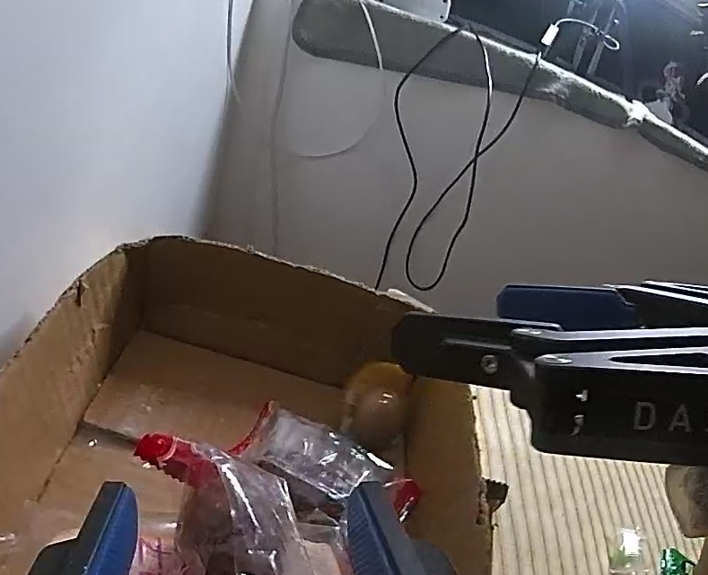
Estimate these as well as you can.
Can you tell me whether pixel (69, 409) or pixel (327, 5) is closer to the camera?

pixel (69, 409)

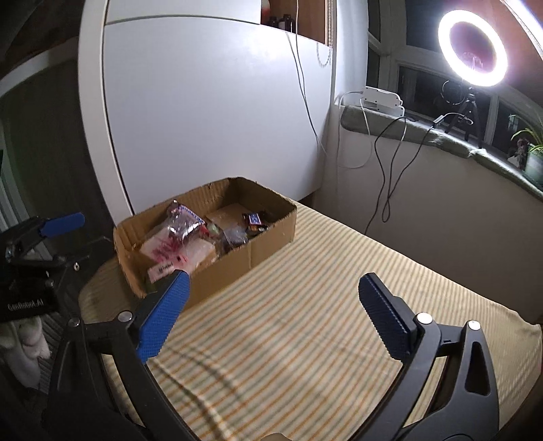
Can you tell me whether pixel (118, 139) or pixel (293, 139) is closer to the camera?

pixel (118, 139)

